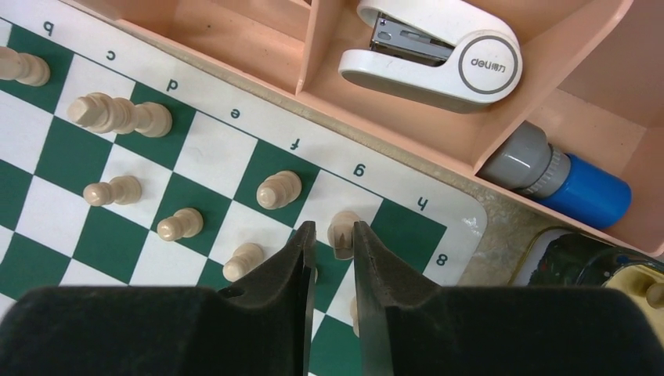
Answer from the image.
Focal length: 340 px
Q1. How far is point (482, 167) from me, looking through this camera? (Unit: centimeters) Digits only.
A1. 15

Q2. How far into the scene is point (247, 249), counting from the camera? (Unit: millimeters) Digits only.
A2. 185

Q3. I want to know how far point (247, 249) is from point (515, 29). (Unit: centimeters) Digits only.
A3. 16

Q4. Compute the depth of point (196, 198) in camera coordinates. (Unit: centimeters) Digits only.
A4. 19

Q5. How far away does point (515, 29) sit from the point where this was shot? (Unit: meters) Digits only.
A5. 0.13

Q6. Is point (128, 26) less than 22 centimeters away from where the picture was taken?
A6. yes

